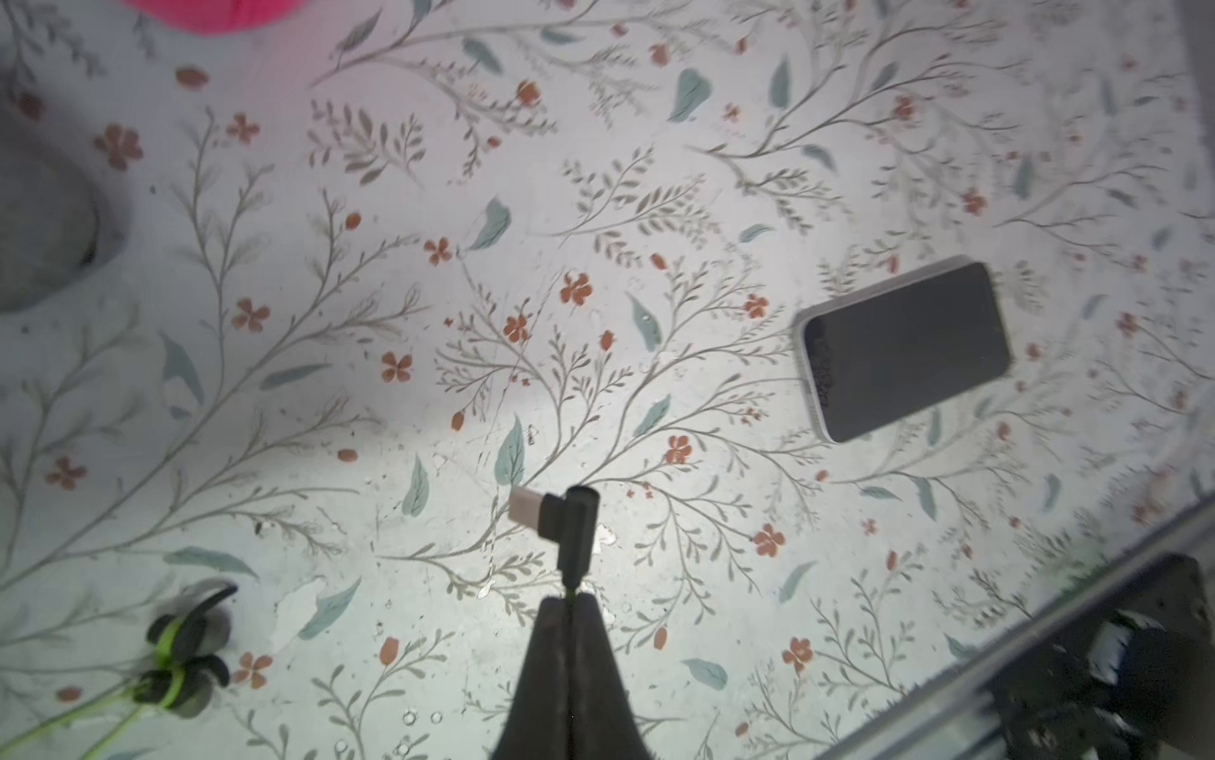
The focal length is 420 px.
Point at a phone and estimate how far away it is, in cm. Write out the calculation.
Position in the image: (900, 344)
Edge pixels: (879, 284), (924, 408)
Size in pixels = √((924 − 879)² + (408 − 284)²) = 132 px
Physical size ≈ 7.5 cm
Depth = focal length × physical size / size in pixels = 420 × 7.5 / 132 = 23.9 cm
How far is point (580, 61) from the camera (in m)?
0.213
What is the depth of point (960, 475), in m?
0.262
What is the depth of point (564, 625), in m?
0.080
